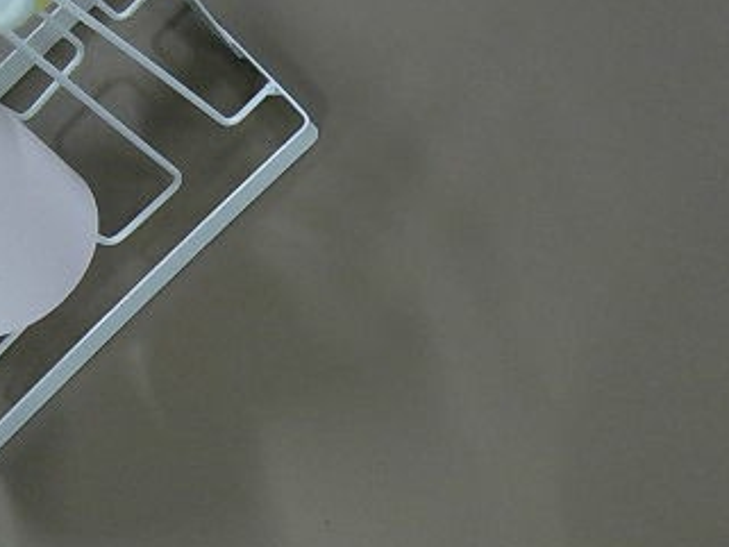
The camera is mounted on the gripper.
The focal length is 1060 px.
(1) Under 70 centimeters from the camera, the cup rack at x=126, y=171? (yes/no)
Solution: yes
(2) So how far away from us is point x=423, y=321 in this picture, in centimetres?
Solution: Point x=423, y=321 is at a depth of 43.6 centimeters.
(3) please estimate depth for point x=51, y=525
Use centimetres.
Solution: Point x=51, y=525 appears at a camera distance of 45.2 centimeters.
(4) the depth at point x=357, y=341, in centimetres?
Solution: The camera's distance to point x=357, y=341 comes out to 44.0 centimeters.
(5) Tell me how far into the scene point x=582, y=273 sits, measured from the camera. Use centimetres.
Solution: The camera's distance to point x=582, y=273 comes out to 42.4 centimeters.
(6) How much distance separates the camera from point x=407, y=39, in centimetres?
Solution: Point x=407, y=39 is at a depth of 47.4 centimeters.
